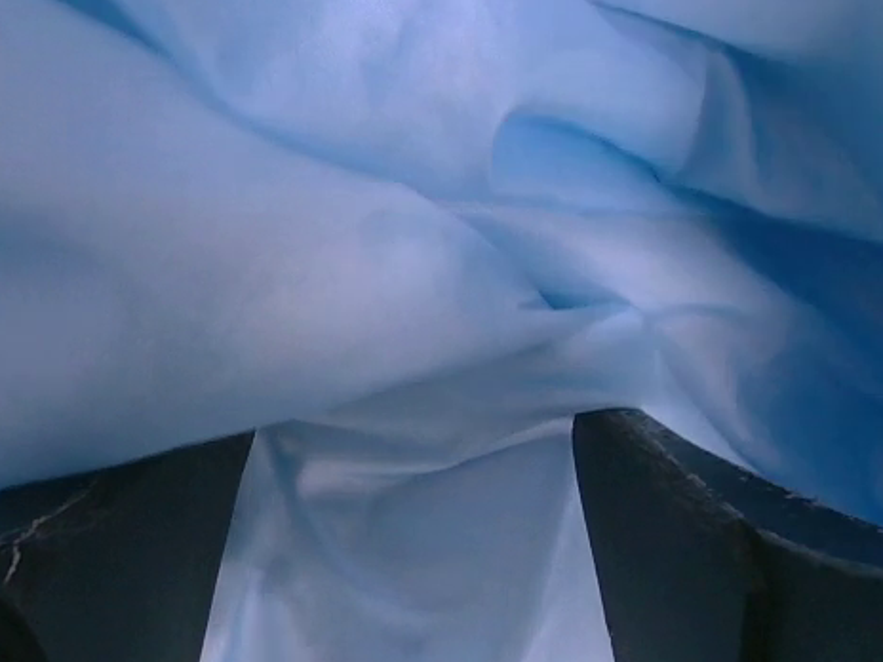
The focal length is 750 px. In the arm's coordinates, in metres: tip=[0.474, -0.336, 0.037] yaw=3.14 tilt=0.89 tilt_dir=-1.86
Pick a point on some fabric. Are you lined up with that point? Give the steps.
Fabric: pixel (425, 153)
Spot straight below the gripper: (402, 402)
Gap right in the picture ≈ -0.009 m (as if seen from straight overhead; perspective puts the point's pixel right of the landing spot)
Gap up in the picture ≈ 0.043 m
Picture right, in the arm's axes = (cos(yaw), sin(yaw)) = (cos(3.14), sin(3.14)) = (-1.000, 0.002)
Picture up, in the arm's axes = (-sin(yaw), cos(yaw)) = (-0.002, -1.000)
Move = gap right · picture right + gap up · picture up = -0.009 · (-1.000, 0.002) + 0.043 · (-0.002, -1.000) = (0.009, -0.043) m
New position = tip + move = (0.474, -0.336) + (0.009, -0.043) = (0.483, -0.379) m
Distance to move = √(0.009² + (-0.043)²) = 0.044 m
Lined up (within 0.02 m)? 0.044 ≥ 0.02, so no
